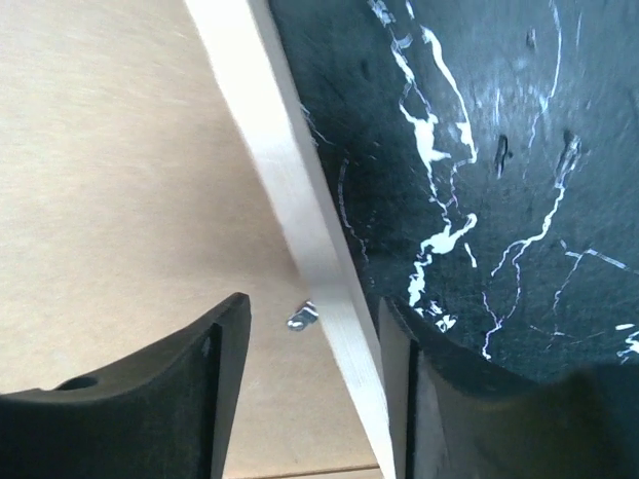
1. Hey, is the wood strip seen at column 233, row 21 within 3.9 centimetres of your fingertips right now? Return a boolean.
False
